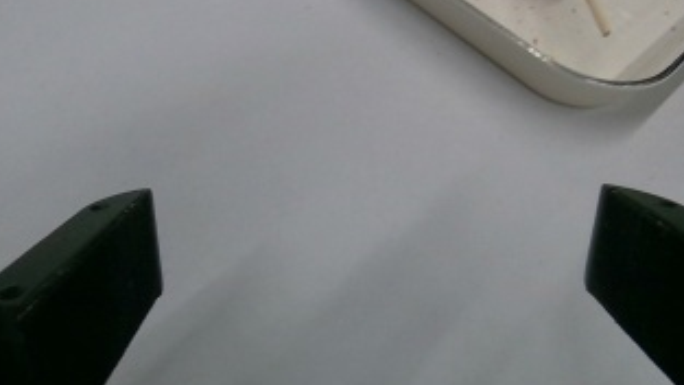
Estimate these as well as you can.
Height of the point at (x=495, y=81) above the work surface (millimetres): 0
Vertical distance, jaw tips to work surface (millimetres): 21
